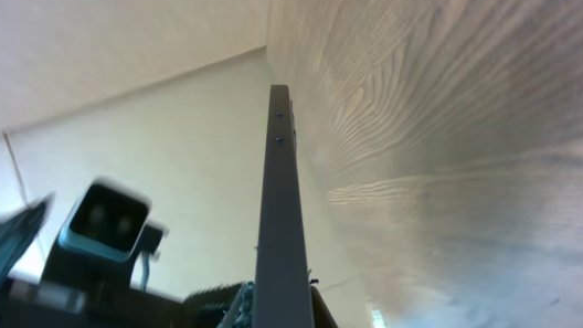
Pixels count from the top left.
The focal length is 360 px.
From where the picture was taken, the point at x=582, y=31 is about 7 inches away.
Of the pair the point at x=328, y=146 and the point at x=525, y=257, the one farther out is the point at x=328, y=146.
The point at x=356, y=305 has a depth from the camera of 34 inches.
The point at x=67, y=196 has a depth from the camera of 32 inches.
